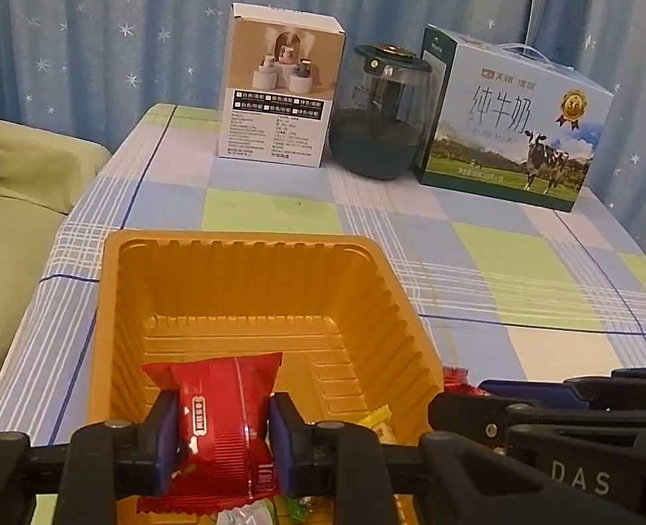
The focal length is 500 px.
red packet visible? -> yep
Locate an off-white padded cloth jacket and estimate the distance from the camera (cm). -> No off-white padded cloth jacket in view, so I can't say.
